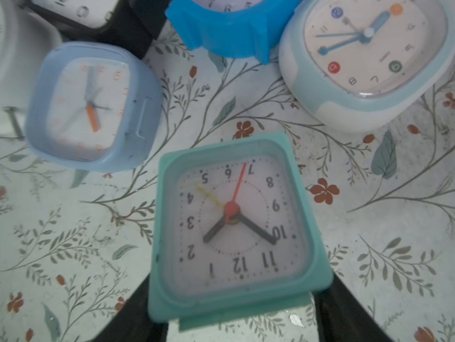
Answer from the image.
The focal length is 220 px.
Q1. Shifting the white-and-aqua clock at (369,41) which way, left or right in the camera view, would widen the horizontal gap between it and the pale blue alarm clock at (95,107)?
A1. Right

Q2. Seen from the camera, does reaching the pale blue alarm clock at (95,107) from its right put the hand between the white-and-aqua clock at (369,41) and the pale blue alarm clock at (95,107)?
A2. Yes

